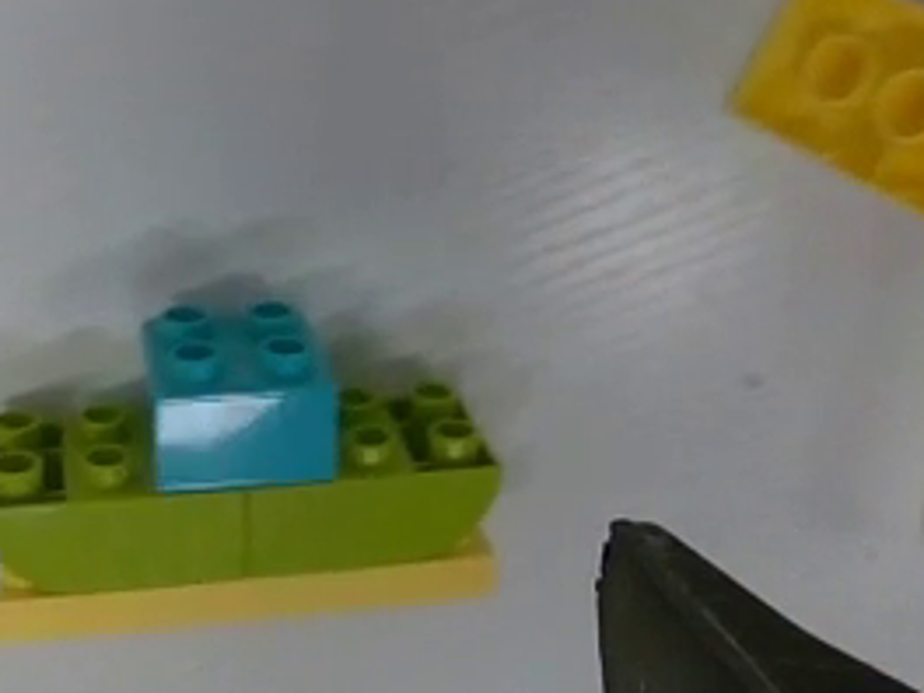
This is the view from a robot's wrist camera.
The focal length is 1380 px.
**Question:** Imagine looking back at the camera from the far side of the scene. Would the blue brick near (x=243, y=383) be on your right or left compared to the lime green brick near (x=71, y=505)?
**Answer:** left

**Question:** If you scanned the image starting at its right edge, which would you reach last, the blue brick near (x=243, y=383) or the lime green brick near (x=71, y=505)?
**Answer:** the lime green brick

